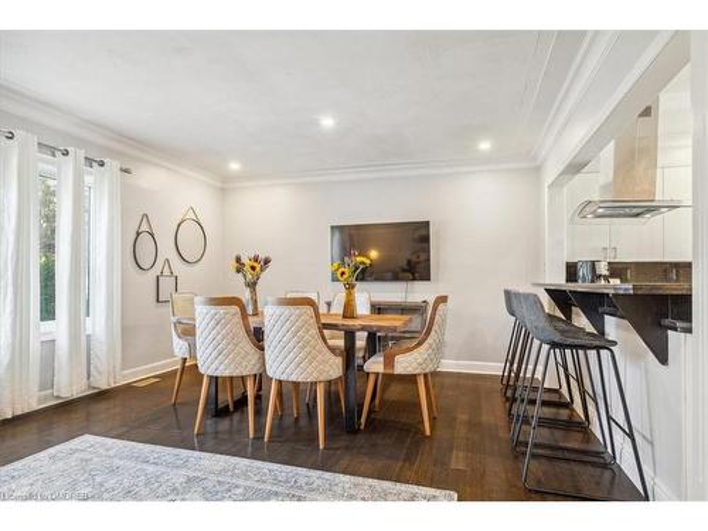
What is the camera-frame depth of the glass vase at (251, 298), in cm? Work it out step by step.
Edge pixels: (251, 284), (252, 315)
Real size parallel to the image plane ≈ 27.0 cm
Apparent size = √((252 - 251)² + (315 - 284)²) = 31 px
Focal length ≈ 380 px
Depth = focal length · real size / apparent size = 380 · 27.0 / 31 = 331.0 cm
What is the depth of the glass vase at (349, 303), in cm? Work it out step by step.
Edge pixels: (349, 283), (349, 318)
Real size parallel to the image plane ≈ 28.6 cm
Apparent size = 318 - 283 = 35 px
Depth = focal length · real size / apparent size = 380 · 28.6 / 35 = 310.5 cm
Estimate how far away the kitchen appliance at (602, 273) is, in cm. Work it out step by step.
Edge pixels: (600, 260), (603, 284)
Real size parallel to the image plane ≈ 19.0 cm
Apparent size = √((603 - 600)² + (284 - 260)²) = 24 px
Depth = focal length · real size / apparent size = 380 · 19.0 / 24 = 300.8 cm
